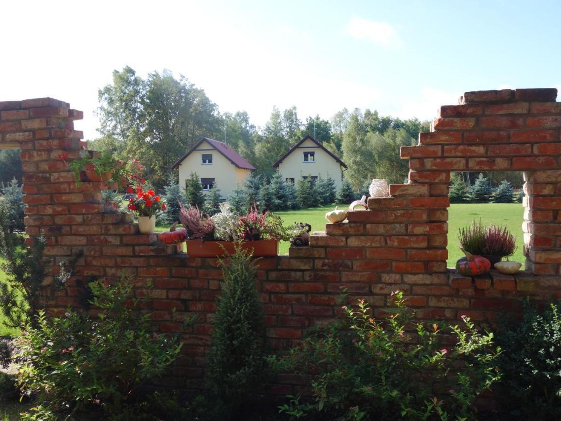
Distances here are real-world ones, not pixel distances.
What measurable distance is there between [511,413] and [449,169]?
1.65 metres

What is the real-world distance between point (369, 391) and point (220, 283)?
1.43 meters

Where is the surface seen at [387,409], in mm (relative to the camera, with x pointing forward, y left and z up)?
(2580, -652, -1216)

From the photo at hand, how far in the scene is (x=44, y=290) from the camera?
3.57 metres

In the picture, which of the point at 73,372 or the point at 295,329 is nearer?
the point at 73,372

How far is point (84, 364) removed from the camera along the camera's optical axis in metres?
2.68

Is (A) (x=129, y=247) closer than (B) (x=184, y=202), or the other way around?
(A) (x=129, y=247)

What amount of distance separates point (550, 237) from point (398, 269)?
1068mm

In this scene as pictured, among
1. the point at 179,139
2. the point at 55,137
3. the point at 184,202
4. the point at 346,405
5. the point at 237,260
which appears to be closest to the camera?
the point at 346,405

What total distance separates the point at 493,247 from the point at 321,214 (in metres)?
16.0

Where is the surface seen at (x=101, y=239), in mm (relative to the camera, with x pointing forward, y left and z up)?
(3626, 1532, -250)

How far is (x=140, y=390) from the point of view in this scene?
3417 millimetres

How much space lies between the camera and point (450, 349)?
3143mm

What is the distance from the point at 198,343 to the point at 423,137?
7.85 feet

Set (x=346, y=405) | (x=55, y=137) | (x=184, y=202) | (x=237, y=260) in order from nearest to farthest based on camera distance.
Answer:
(x=346, y=405)
(x=237, y=260)
(x=55, y=137)
(x=184, y=202)

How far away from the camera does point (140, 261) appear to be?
358 cm

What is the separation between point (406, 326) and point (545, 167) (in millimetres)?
1496

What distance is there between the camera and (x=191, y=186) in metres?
18.9

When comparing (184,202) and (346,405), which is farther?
(184,202)

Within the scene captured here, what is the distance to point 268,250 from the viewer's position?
3.31m

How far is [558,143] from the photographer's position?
2.89 metres

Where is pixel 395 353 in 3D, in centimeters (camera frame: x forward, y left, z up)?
(261, -71, -88)

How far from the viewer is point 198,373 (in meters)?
3.47
